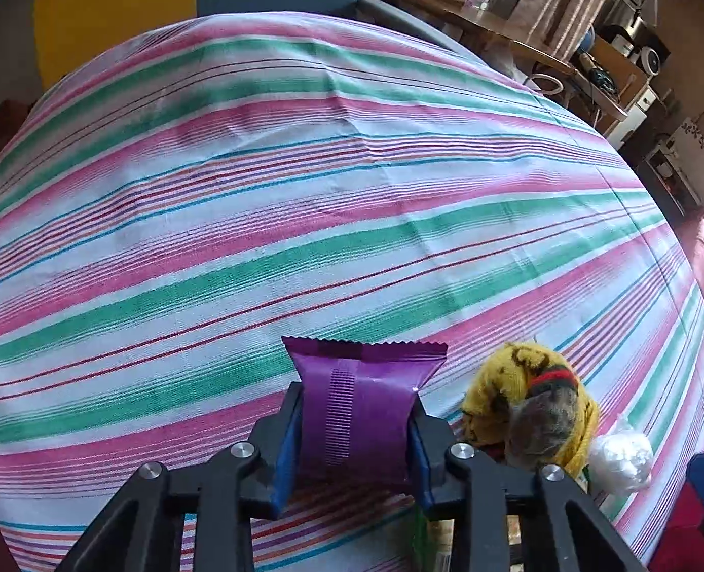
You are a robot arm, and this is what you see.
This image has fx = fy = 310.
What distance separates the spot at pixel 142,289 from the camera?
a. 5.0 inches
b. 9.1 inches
a
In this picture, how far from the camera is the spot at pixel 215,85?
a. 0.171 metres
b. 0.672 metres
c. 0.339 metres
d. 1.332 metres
a
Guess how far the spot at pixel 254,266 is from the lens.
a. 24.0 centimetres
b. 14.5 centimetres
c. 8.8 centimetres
b
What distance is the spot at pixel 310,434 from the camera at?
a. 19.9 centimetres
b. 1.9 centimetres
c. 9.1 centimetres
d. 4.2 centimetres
c
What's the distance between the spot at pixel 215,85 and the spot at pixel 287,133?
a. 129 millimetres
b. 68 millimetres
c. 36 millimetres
b
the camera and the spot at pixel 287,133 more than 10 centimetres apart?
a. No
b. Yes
b
